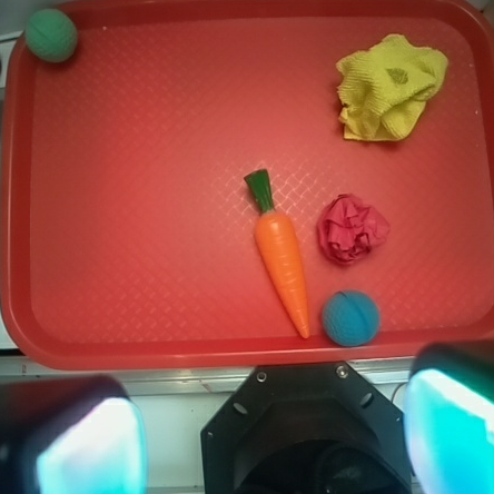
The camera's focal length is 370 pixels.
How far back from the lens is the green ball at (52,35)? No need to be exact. 10 in
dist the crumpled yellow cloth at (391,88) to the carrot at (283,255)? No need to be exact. 5 in
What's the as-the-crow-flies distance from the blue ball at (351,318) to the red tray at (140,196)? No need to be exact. 7 in
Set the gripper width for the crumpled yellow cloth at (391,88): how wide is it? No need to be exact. 3 in
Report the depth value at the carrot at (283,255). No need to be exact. 10 in
